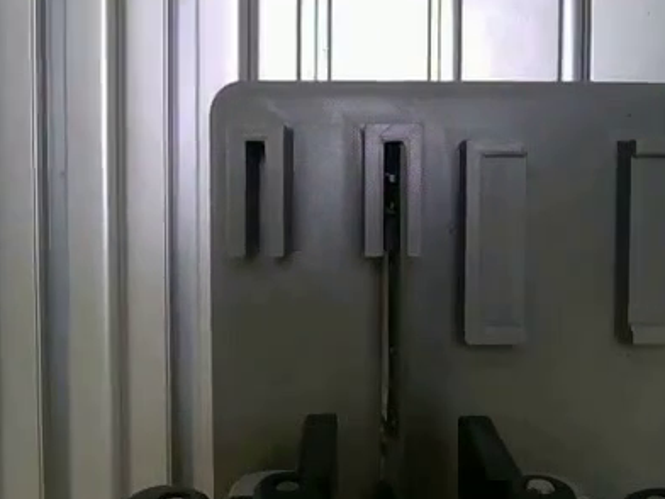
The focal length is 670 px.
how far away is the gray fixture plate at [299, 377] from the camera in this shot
About 20.0 centimetres
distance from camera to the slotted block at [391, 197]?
About 18.4 centimetres
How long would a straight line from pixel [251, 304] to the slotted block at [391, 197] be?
About 5.2 centimetres
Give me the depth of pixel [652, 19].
About 19.8 centimetres
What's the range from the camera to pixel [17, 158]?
About 20.3 centimetres
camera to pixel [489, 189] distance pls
About 18.8 centimetres
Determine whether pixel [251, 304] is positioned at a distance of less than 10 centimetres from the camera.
No
